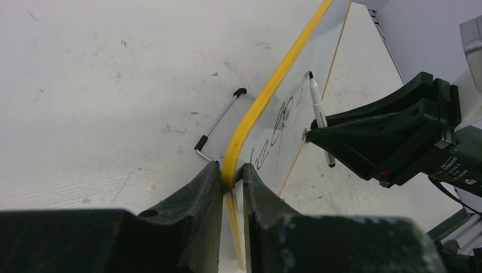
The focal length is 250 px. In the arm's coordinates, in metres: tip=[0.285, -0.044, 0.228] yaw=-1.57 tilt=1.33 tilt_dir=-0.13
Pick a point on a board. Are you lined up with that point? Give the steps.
Board: at (256, 139)
Going straight down, the gripper lands at: (231, 167)
Gap right in the picture ≈ 0.010 m
Gap up in the picture ≈ 0.015 m
Picture right, in the arm's axes = (cos(yaw), sin(yaw)) = (cos(-1.57), sin(-1.57)) = (0.001, -1.000)
Picture up, in the arm's axes = (-sin(yaw), cos(yaw)) = (1.000, 0.001)
Move = gap right * picture right + gap up * picture up = 0.010 * (0.001, -1.000) + 0.015 * (1.000, 0.001) = (0.015, -0.010) m
Target = tip + move = (0.285, -0.044) + (0.015, -0.010) = (0.300, -0.054) m
Length of the move = sqrt(0.015^2 + (-0.010)^2) = 0.018 m
Lined up (within 0.02 m)? 0.018 < 0.02, so yes
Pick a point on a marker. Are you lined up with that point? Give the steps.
Marker: at (320, 116)
Going straight down, the gripper lands at: (231, 167)
Gap right in the picture ≈ 0.124 m
Gap up in the picture ≈ 0.086 m
Picture right, in the arm's axes = (cos(yaw), sin(yaw)) = (cos(-1.57), sin(-1.57)) = (0.001, -1.000)
Picture up, in the arm's axes = (-sin(yaw), cos(yaw)) = (1.000, 0.001)
Move = gap right * picture right + gap up * picture up = 0.124 * (0.001, -1.000) + 0.086 * (1.000, 0.001) = (0.086, -0.124) m
Target = tip + move = (0.285, -0.044) + (0.086, -0.124) = (0.371, -0.168) m
Length of the move = sqrt(0.086^2 + (-0.124)^2) = 0.151 m
Lined up (within 0.02 m)? 0.151 >= 0.02, so no
